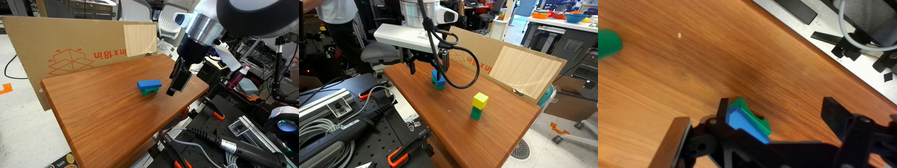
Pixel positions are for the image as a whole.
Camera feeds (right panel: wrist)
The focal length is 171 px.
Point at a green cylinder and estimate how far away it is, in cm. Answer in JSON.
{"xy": [608, 44], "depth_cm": 18.5}
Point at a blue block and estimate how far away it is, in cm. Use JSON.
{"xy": [740, 121], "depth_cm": 20.2}
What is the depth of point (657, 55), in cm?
21.1
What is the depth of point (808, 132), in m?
0.27
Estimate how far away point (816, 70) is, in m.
0.23
